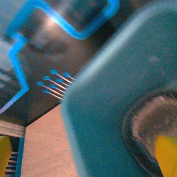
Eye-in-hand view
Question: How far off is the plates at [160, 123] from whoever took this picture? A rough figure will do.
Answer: 28 centimeters.

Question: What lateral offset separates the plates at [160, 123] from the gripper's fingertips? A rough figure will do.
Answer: Right: 16 centimeters.

